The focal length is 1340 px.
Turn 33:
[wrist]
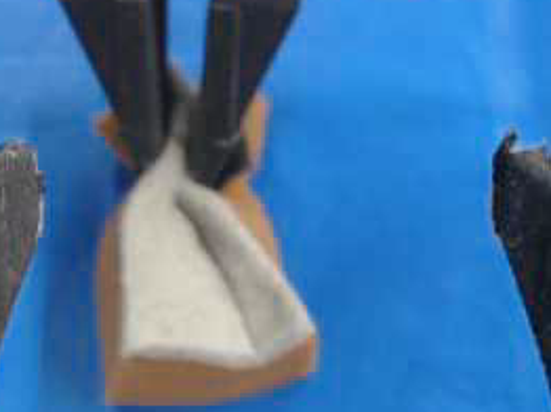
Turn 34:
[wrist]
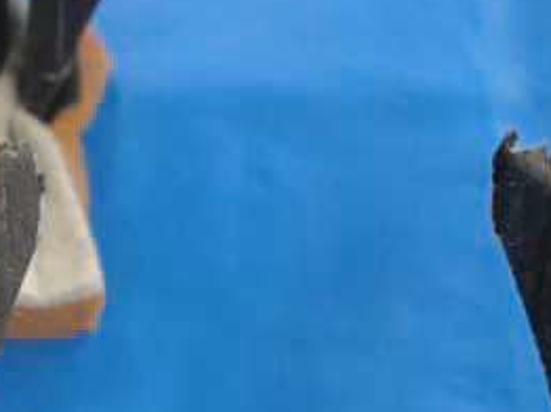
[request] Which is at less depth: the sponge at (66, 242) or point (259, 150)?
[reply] Closer: the sponge at (66, 242)
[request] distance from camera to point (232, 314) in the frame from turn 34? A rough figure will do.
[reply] It's 0.39m away.
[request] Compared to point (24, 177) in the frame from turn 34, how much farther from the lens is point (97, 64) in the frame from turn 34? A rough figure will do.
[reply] 0.26m behind.
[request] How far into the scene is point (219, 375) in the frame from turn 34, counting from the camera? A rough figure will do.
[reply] Its depth is about 0.38m.
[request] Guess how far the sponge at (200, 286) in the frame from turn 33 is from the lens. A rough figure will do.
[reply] Depth: 0.35m.
